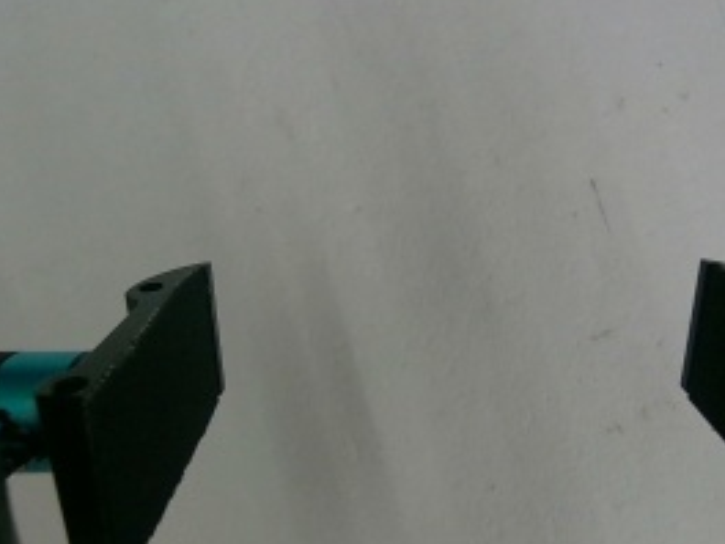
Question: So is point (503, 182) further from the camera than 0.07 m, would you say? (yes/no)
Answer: yes

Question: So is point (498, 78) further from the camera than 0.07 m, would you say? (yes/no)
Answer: yes

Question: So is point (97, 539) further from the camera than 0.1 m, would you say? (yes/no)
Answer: no

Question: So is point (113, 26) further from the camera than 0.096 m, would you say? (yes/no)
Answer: yes

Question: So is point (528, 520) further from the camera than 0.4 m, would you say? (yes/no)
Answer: no

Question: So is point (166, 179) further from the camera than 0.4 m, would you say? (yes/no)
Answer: no

